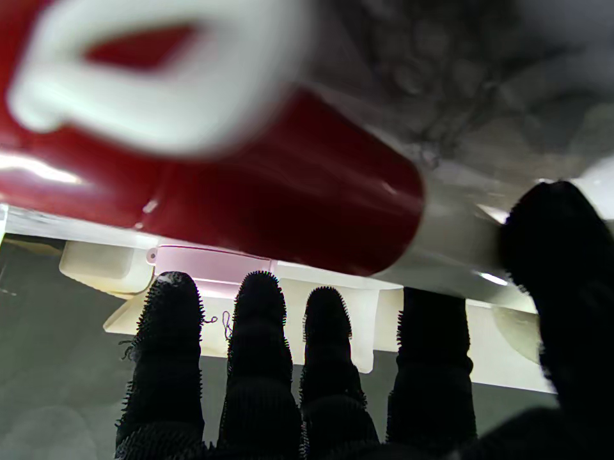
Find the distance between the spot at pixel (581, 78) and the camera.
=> Around 2.2 inches.
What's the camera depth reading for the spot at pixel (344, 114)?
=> Around 3.0 inches.
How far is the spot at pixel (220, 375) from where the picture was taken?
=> Around 23.0 inches.
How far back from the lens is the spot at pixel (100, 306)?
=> Around 22.5 inches.
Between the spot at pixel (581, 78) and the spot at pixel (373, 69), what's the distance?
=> Around 1.4 inches.
